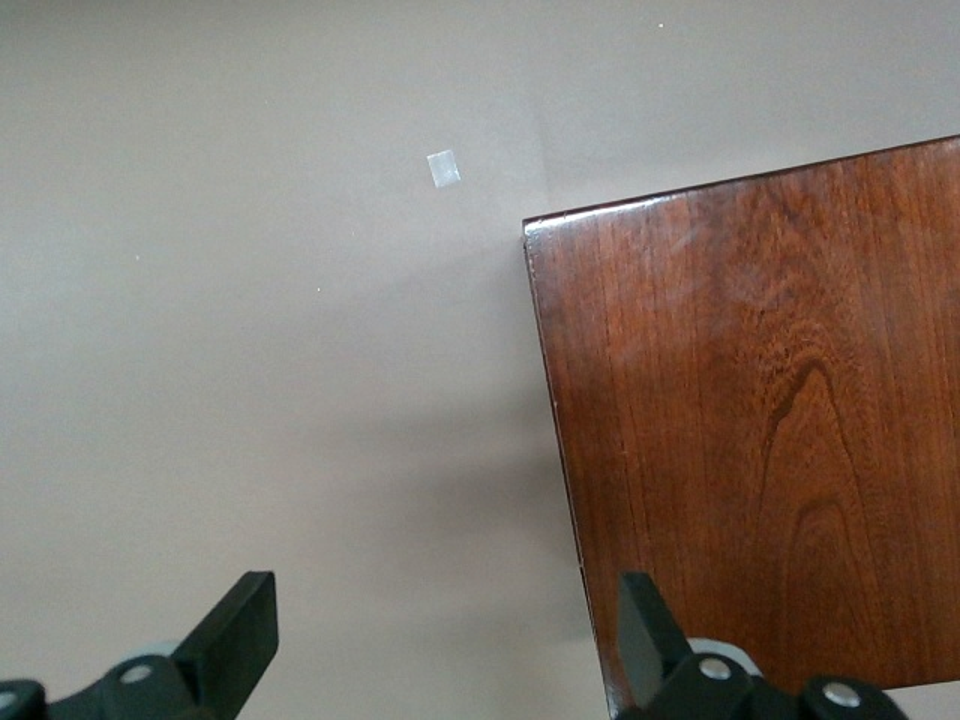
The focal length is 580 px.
horizontal and vertical end effector correction for the box @ (765, 422): 18.2 cm right, 1.1 cm up
tool tip to the box @ (765, 422) along axis: 19.2 cm
